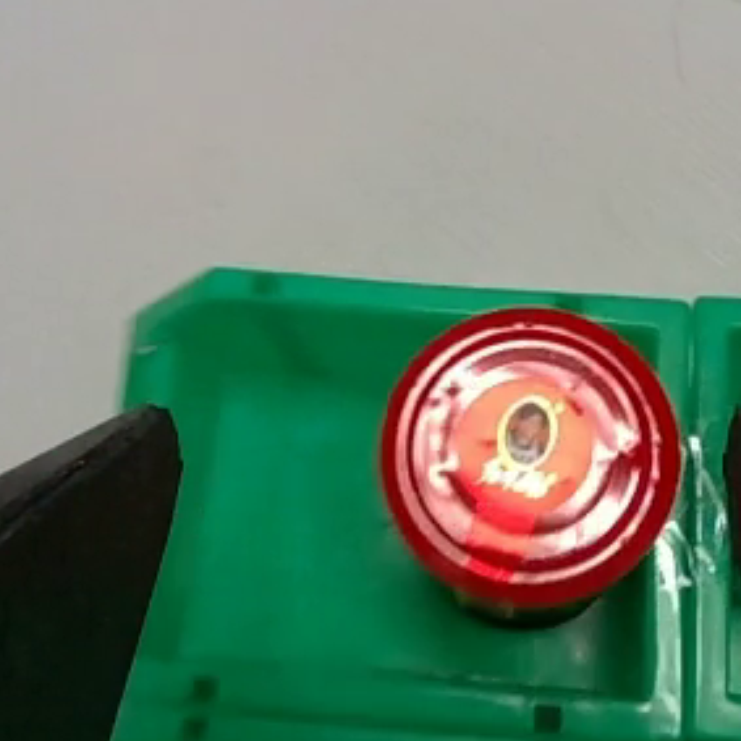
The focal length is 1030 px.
- Range to the red-capped dark jar? Answer in a sentence.
- I'd estimate 22.3 cm.
- Estimate the red-capped dark jar's real width, not how big it looks in the image. Answer in a sentence.
- It's about 6.5 cm across.
